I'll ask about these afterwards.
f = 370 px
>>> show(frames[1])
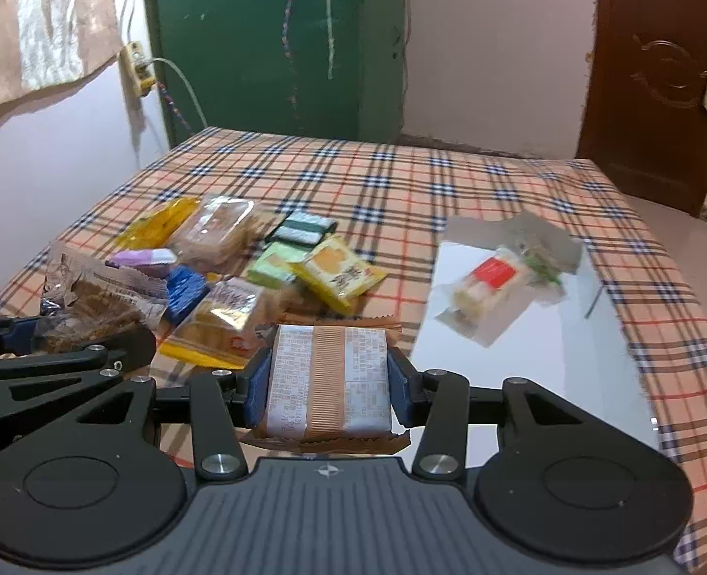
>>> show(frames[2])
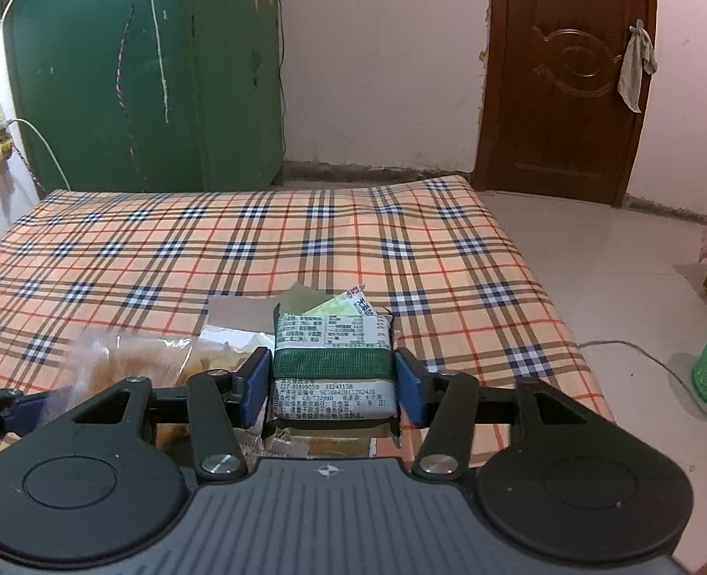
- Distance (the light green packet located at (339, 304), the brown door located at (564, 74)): 163.8 cm.
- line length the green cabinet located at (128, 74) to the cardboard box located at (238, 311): 66.1 cm.
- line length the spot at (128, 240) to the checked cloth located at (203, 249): 13.0 cm.
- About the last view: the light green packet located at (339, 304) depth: 29.8 cm.
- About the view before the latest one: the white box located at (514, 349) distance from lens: 29.3 cm.
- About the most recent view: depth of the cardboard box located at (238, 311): 33.8 cm.
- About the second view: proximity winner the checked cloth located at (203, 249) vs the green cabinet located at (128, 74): The checked cloth.
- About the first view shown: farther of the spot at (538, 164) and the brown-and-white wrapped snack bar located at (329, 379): The spot at (538, 164).
